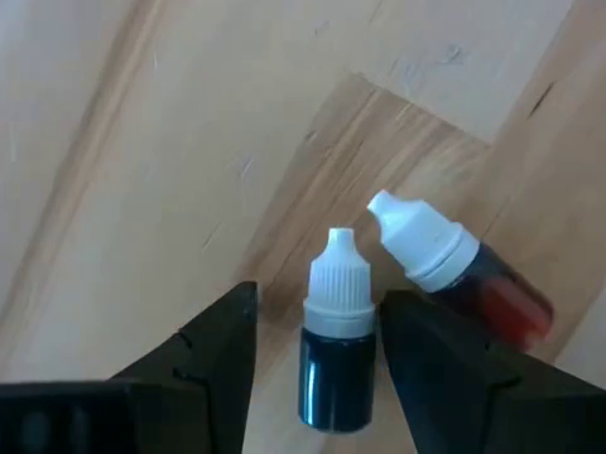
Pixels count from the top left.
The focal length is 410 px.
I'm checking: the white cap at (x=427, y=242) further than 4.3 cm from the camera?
yes
